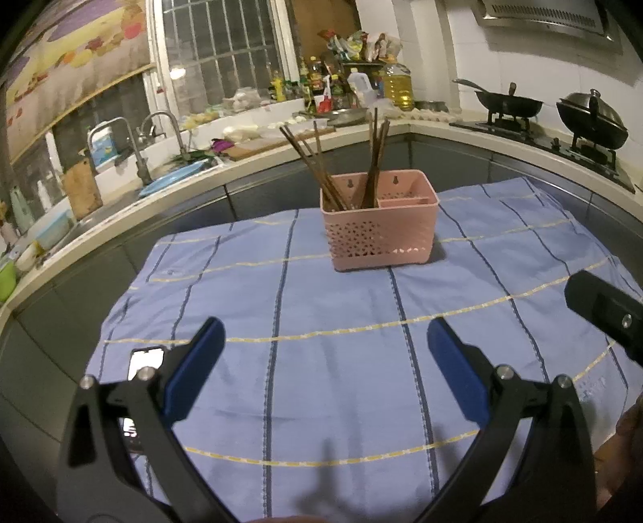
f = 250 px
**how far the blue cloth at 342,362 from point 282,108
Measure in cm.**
124.0 cm

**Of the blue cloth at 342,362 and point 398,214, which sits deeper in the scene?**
Point 398,214

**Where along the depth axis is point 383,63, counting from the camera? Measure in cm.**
95.3 cm

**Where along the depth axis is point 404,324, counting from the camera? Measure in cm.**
29.3 cm

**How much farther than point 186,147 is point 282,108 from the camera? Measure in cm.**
23.7 cm

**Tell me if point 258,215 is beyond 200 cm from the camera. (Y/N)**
N

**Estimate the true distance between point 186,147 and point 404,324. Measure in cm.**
105.9 cm

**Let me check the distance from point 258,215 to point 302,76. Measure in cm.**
95.1 cm

